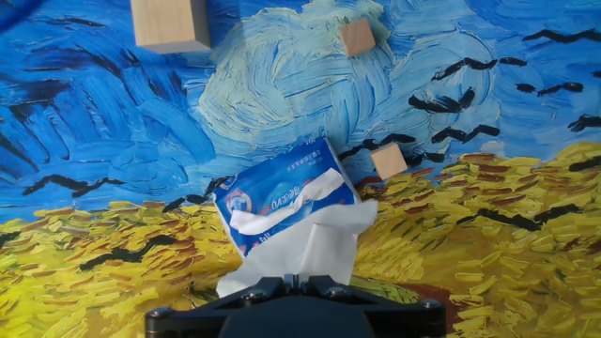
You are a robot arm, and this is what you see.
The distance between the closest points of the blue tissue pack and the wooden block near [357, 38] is 9 cm.
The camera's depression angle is 83°.
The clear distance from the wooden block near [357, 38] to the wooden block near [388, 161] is 10 cm.
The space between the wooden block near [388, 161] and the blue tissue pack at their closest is 3 cm.
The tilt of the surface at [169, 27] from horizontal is 1°.
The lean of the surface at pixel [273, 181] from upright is 62°.
